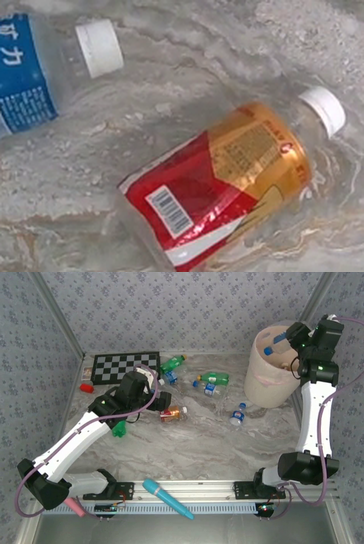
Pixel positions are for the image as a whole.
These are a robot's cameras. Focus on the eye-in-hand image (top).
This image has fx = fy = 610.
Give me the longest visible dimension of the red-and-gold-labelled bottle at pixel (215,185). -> 13.3 cm
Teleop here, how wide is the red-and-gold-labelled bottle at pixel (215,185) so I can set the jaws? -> 5.3 cm
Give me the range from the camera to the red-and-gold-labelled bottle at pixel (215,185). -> 29.9 cm
